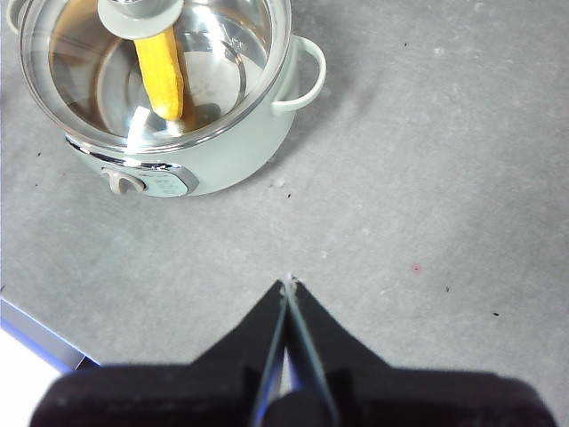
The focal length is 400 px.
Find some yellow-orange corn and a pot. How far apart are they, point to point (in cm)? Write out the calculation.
Yellow-orange corn: pixel (160, 67), depth: about 35.7 cm
Pot: pixel (231, 160), depth: about 37.5 cm
Offset in the image plane: about 10.0 cm
Depth offset = 37.5 - 35.7 = 1.8 cm
Distance = sqrt(offset in the image plane^2 + depth offset^2) = sqrt(10.0^2 + 1.8^2) = 10.2 cm
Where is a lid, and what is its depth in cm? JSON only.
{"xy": [231, 53], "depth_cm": 46.1}
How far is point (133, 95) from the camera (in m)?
0.419
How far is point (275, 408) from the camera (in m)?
0.072
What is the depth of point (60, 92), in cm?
33.7
